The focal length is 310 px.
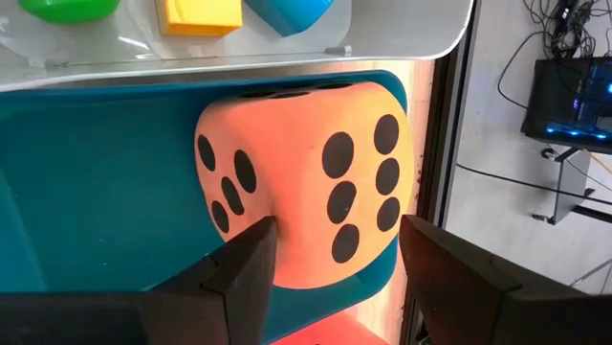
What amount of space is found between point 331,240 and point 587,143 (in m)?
2.02

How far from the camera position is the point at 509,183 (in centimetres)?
185.7

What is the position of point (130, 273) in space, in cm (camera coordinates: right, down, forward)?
(-10.0, 5.6, 17.3)

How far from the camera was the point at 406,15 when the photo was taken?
0.16 meters

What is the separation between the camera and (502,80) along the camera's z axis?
5.209 feet

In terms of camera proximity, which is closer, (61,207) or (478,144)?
(61,207)

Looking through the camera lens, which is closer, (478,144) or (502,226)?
(478,144)

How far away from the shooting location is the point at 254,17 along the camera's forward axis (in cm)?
16.6

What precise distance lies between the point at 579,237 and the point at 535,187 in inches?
41.70

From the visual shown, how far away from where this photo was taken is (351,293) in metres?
0.18

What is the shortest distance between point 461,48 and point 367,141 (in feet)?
0.56

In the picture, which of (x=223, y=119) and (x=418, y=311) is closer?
(x=223, y=119)

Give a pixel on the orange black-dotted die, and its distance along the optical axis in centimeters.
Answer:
(306, 182), 9.9 centimeters

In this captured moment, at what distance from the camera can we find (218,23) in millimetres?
130

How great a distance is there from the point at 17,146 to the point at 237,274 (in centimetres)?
13.4

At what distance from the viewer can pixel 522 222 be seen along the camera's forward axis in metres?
2.06

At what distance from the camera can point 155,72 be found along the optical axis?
10.4 cm

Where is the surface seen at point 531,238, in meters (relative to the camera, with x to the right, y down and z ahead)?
(1.593, 0.454, 2.178)
